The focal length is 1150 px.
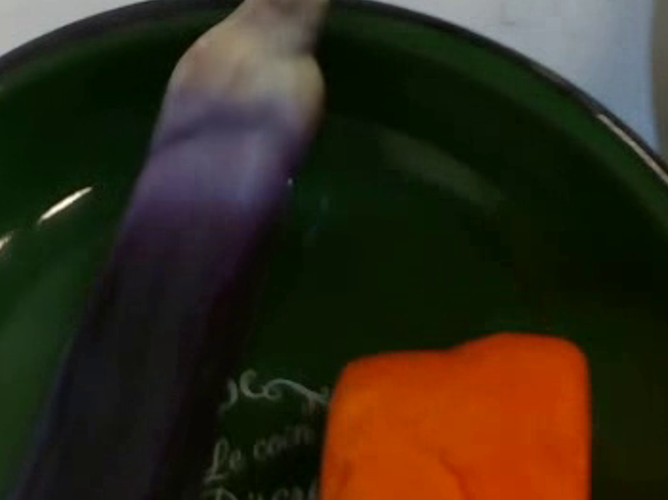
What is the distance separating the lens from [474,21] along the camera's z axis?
271mm

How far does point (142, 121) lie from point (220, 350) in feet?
0.194

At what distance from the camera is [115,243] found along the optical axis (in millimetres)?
236

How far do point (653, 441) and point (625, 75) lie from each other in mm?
81

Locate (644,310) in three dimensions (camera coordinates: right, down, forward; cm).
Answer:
(6.3, 1.3, 24.3)

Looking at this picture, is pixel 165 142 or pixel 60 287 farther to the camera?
pixel 60 287

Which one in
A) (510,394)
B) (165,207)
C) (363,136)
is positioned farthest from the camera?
(363,136)

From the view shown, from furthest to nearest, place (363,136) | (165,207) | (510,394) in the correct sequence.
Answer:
(363,136) > (165,207) > (510,394)

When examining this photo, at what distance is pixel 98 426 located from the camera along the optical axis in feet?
0.755

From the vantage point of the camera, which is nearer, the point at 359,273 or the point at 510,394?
the point at 510,394

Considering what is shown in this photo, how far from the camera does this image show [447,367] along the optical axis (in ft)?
0.713

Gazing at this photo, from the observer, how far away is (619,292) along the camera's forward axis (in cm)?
24.7

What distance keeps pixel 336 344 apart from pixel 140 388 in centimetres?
5.3

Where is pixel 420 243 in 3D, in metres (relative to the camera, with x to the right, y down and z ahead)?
(0.019, -0.001, 0.263)

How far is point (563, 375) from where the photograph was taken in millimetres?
213

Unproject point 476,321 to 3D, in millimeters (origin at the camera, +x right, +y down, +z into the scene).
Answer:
(32, 16, 262)

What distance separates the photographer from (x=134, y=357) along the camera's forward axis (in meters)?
0.231

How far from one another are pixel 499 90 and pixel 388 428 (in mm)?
74

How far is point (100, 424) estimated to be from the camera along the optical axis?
230 millimetres

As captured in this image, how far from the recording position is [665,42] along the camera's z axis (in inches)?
10.51

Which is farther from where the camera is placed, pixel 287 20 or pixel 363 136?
pixel 363 136

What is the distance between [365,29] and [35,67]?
70mm

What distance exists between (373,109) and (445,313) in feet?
0.159
